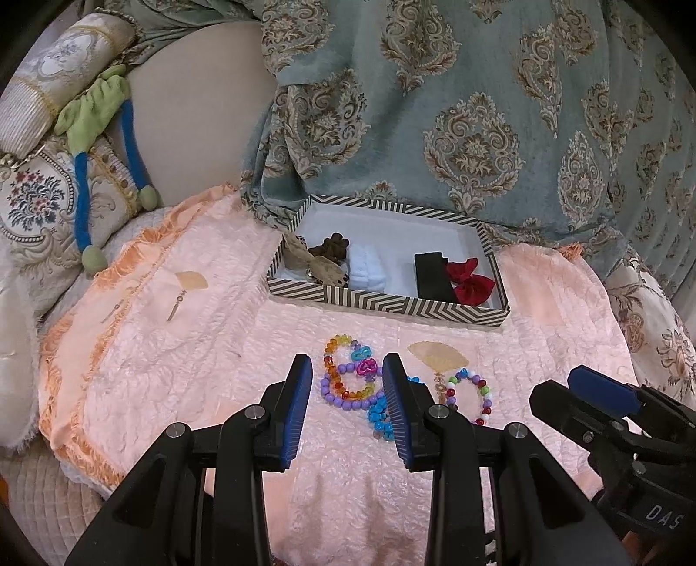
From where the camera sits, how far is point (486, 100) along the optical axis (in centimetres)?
38.1

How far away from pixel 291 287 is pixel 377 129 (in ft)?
1.090

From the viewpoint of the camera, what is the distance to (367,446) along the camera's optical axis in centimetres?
21.9

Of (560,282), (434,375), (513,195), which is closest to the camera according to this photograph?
(434,375)

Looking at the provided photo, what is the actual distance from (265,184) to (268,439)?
0.507 m

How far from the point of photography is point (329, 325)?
0.321m

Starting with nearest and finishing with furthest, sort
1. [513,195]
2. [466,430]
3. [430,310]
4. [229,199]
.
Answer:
[466,430] → [430,310] → [513,195] → [229,199]

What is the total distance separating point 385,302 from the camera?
12.98 inches

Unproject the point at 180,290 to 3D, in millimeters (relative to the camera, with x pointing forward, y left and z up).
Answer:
(354, 259, 2)

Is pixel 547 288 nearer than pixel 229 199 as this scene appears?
Yes

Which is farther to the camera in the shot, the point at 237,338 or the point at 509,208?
the point at 509,208

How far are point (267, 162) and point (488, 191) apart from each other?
441 millimetres

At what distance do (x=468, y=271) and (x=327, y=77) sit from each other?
1.397 feet

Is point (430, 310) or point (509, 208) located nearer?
point (430, 310)

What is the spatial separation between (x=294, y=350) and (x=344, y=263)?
167mm

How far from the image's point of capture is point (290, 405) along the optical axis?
0.083 m

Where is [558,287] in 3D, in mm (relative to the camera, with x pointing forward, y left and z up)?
(402, -408, 9)

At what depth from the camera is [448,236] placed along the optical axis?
46.2 centimetres

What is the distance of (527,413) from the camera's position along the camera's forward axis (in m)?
0.234

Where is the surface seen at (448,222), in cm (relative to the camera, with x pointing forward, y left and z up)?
(47.1, -19.0, 13.1)

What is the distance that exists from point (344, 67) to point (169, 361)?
580 millimetres

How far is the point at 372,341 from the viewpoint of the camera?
309mm

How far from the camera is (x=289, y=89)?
378 millimetres
